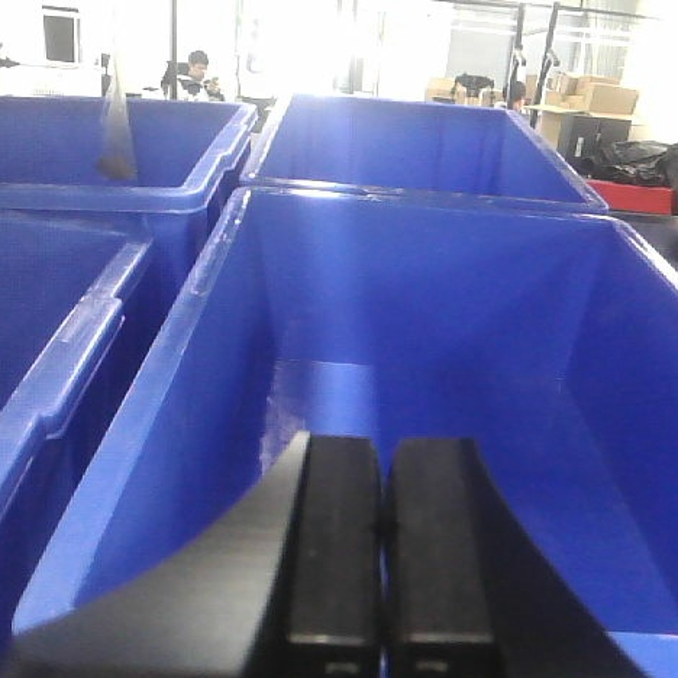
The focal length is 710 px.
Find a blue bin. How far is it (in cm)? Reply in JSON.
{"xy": [331, 144], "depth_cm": 101.9}
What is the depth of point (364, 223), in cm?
63.2
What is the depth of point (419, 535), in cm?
8.8
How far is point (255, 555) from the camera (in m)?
0.081
